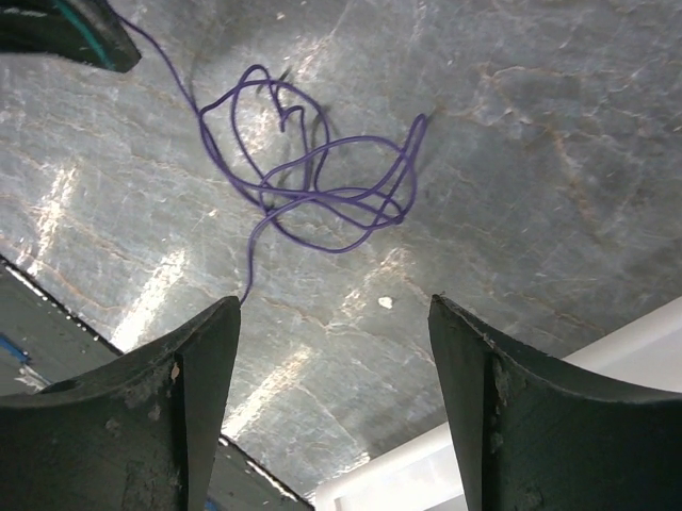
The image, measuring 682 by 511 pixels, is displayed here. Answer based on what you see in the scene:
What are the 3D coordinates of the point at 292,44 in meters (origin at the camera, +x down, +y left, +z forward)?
(-0.089, 0.020, 0.174)

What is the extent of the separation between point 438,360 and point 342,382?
0.10 m

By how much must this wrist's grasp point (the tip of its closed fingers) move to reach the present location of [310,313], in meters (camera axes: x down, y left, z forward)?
(0.012, 0.013, 0.071)

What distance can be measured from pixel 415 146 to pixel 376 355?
10.8 centimetres

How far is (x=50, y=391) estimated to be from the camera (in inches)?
2.91

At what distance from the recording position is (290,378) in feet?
0.79

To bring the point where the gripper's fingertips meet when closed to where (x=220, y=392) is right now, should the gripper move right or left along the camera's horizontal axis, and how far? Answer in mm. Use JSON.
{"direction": "left", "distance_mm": 34}

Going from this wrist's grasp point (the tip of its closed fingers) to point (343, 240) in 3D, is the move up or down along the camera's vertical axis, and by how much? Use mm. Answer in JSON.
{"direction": "up", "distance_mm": 26}

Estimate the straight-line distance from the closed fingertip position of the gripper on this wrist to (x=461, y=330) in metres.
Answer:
0.05

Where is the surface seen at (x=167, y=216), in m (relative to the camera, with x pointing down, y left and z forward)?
(-0.021, 0.090, 0.219)

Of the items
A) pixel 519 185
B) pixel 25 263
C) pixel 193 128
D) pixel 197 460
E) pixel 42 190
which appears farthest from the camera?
pixel 25 263

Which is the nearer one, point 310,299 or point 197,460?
point 197,460

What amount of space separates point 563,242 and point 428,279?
6.0 cm

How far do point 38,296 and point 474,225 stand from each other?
0.27 m

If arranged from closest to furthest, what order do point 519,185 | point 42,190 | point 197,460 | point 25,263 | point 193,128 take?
point 197,460, point 519,185, point 193,128, point 42,190, point 25,263

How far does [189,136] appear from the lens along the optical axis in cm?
20.0

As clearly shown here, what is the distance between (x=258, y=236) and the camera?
211 millimetres

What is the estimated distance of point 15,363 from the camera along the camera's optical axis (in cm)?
28.5

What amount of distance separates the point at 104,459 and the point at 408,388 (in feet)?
0.59

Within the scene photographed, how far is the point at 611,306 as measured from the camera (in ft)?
0.60

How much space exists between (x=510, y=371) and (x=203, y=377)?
0.247 feet

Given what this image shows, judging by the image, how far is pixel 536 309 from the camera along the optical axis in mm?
191

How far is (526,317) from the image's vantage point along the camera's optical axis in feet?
0.63

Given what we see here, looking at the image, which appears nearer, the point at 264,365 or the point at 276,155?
the point at 276,155

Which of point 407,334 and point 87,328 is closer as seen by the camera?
point 407,334

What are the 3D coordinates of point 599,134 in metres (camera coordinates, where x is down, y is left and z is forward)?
(-0.047, -0.101, 0.159)

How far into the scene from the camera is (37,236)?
0.25m
